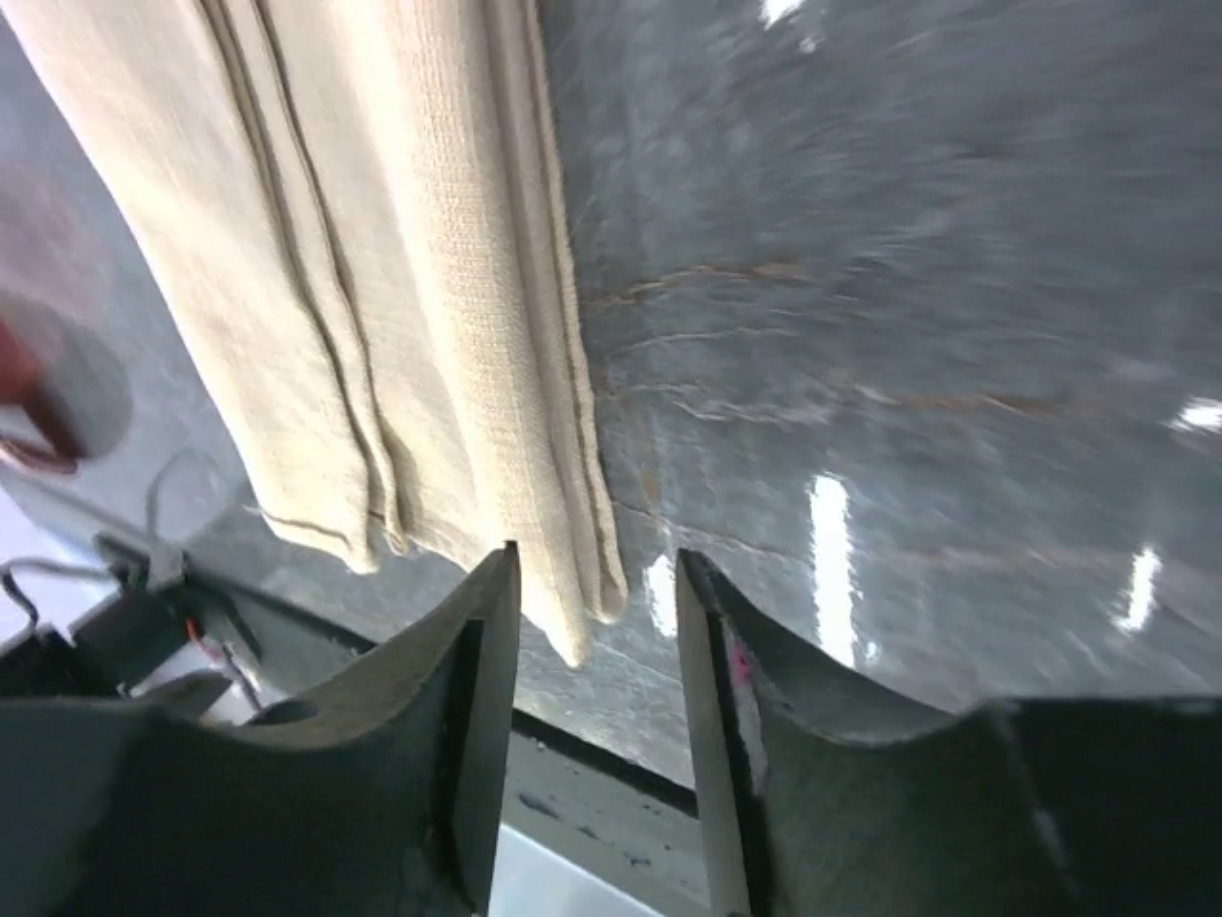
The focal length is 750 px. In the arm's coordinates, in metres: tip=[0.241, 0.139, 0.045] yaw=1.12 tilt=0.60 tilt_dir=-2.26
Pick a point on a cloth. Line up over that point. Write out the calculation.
Cloth: pixel (329, 170)
Where the gripper would land: (696, 450)
Offset right in the image ≈ -0.100 m
Offset up in the image ≈ 0.047 m
Image right, in the arm's axes = (cos(yaw), sin(yaw)) = (cos(1.12), sin(1.12)) = (0.436, 0.900)
Image up, in the arm's axes = (-sin(yaw), cos(yaw)) = (-0.900, 0.436)
Move = offset right * image right + offset up * image up = -0.100 * (0.436, 0.900) + 0.047 * (-0.900, 0.436) = (-0.086, -0.070) m
Target = tip + move = (0.241, 0.139) + (-0.086, -0.070) = (0.155, 0.069) m
Length of the move = sqrt((-0.086)^2 + (-0.070)^2) = 0.111 m
Lined up already (within 0.02 m)? 0.111 >= 0.02, so no
